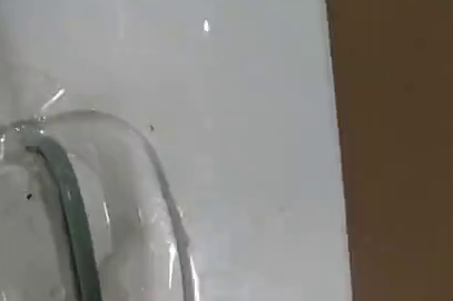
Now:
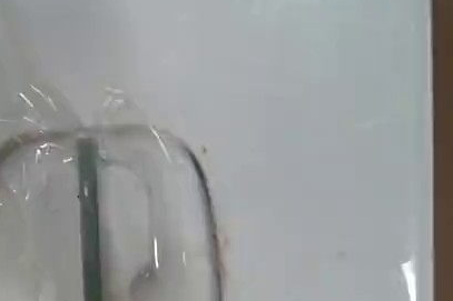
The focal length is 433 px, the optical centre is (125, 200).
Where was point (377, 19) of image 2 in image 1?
out of view
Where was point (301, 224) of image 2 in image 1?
out of view
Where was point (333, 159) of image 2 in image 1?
out of view
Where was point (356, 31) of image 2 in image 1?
out of view
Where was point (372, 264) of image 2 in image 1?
out of view
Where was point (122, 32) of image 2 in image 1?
out of view
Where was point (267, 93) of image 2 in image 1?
out of view
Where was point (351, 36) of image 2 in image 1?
out of view
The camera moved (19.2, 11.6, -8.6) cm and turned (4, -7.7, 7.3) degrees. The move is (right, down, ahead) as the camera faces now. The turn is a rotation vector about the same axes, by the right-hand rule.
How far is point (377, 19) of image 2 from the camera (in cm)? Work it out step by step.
Same point in image 1: out of view, so can't triangulate
Depth by eye ≈ 17.1 cm
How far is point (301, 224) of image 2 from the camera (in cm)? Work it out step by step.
Same point in image 1: out of view, so can't triangulate
Depth by eye ≈ 18.3 cm
